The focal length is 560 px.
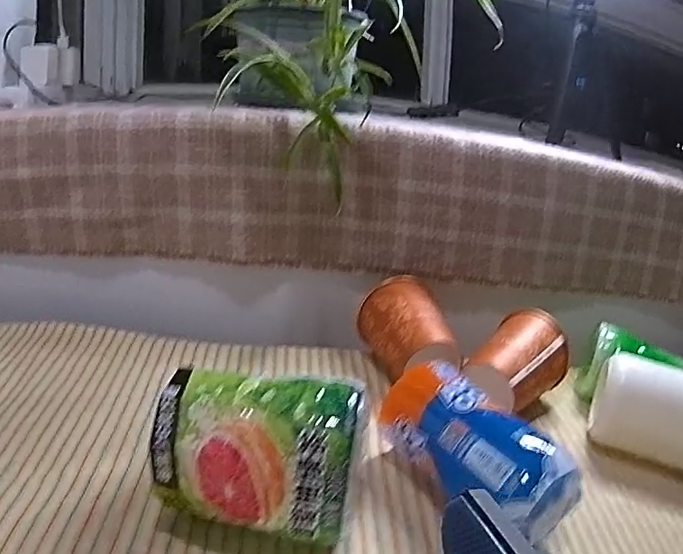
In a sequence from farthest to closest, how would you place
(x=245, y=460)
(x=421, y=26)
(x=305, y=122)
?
(x=421, y=26)
(x=305, y=122)
(x=245, y=460)

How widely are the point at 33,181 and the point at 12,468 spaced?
0.281 metres

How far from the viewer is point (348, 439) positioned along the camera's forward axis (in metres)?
0.237

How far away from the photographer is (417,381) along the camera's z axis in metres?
0.333

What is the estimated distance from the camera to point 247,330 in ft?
1.698

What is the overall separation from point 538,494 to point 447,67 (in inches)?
44.47

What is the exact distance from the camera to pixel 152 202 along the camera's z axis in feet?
1.533

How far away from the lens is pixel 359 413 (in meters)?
0.252

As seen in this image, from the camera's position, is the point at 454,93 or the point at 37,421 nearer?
the point at 37,421

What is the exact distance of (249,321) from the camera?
0.515m

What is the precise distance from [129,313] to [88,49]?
82.3 centimetres

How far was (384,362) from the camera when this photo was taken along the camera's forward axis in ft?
1.469

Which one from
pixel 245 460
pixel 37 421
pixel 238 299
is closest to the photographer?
pixel 245 460

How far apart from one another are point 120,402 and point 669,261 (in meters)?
0.570

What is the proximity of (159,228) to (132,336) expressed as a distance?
0.100m

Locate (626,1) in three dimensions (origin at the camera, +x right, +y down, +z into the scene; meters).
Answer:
(0.792, -0.722, 1.194)

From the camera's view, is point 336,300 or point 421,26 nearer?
point 336,300

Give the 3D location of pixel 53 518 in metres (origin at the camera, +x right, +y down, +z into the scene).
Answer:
(-0.148, 0.128, 0.244)

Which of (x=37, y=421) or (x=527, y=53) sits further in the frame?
(x=527, y=53)

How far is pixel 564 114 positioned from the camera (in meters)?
0.586

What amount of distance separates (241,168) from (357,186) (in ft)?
0.335

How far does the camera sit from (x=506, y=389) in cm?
38.2

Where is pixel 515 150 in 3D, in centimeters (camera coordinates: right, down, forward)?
(16.5, -11.7, 49.2)
